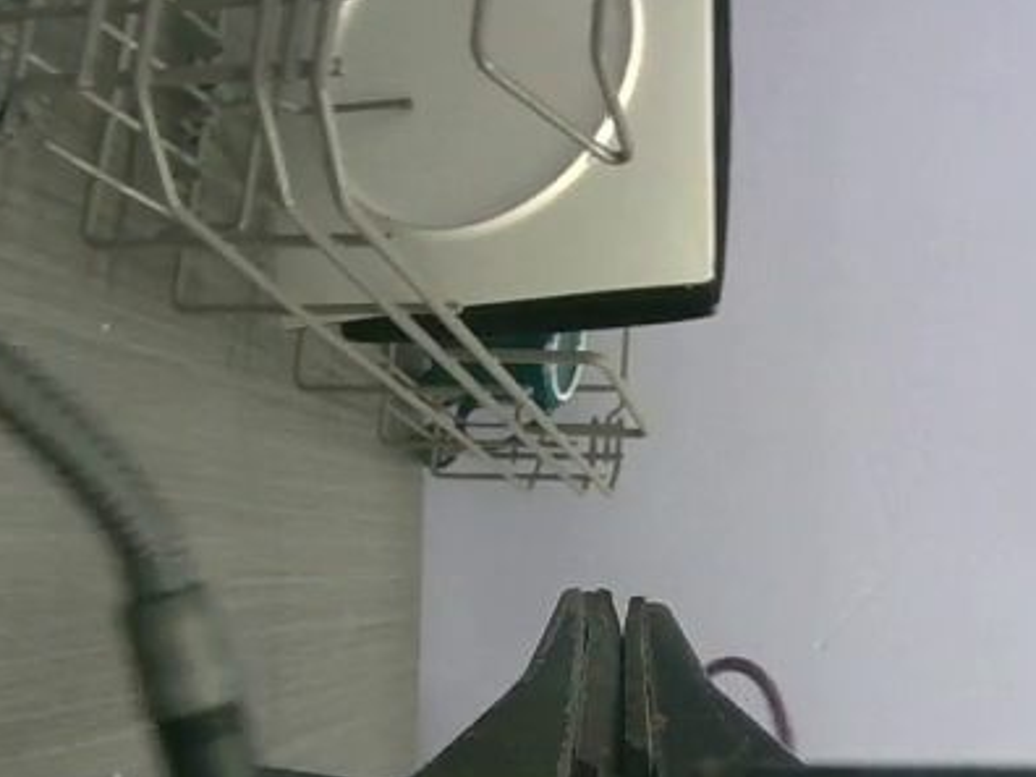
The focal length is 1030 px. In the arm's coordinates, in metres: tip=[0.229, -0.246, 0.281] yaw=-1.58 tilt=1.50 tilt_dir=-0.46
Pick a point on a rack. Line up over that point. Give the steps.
Rack: at (184, 137)
Going straight down, the gripper lands: left of the image
Error right in the image ≈ 0.212 m
Error up in the image ≈ 0.237 m
Image right, in the arm's axes = (cos(yaw), sin(yaw)) = (cos(-1.58), sin(-1.58)) = (-0.009, -1.000)
Image up, in the arm's axes = (-sin(yaw), cos(yaw)) = (1.000, -0.009)
Move = error right × image right + error up × image up = 0.212 × (-0.009, -1.000) + 0.237 × (1.000, -0.009) = (0.235, -0.214) m
Goal = tip + move = (0.229, -0.246) + (0.235, -0.214) = (0.464, -0.460) m
Length of the move = √(0.235² + (-0.214)²) = 0.318 m
Lined up before the move (within 0.02 m)? 0.318 ≥ 0.02, so no
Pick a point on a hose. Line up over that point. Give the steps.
Hose: at (184, 660)
Going straight down, the gripper lands: left of the image
Error right in the image ≈ 0.051 m
Error up in the image ≈ -0.001 m
Image right, in the arm's axes = (cos(yaw), sin(yaw)) = (cos(-1.58), sin(-1.58)) = (-0.009, -1.000)
Image up, in the arm's axes = (-sin(yaw), cos(yaw)) = (1.000, -0.009)
Move = error right × image right + error up × image up = 0.051 × (-0.009, -1.000) + (-0.001) × (1.000, -0.009) = (-0.001, -0.051) m
Goal = tip + move = (0.229, -0.246) + (-0.001, -0.051) = (0.228, -0.297) m
Length of the move = √((-0.001)² + (-0.051)²) = 0.051 m
Lined up before the move (within 0.02 m)? 0.051 ≥ 0.02, so no
